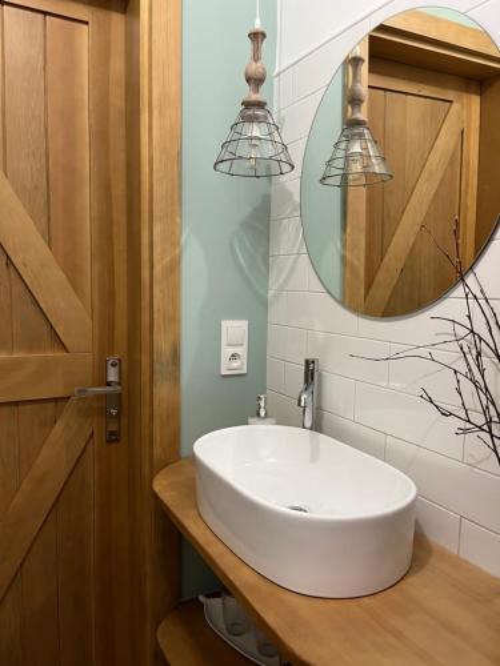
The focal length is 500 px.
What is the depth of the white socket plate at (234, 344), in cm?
146.3
